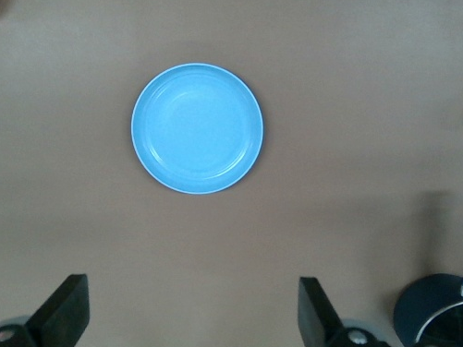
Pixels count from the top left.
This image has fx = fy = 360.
1. How far away from the fingertips is the blue plate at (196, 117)? Answer in a sentence.
Right now, the blue plate is 41.0 cm from the gripper tips.
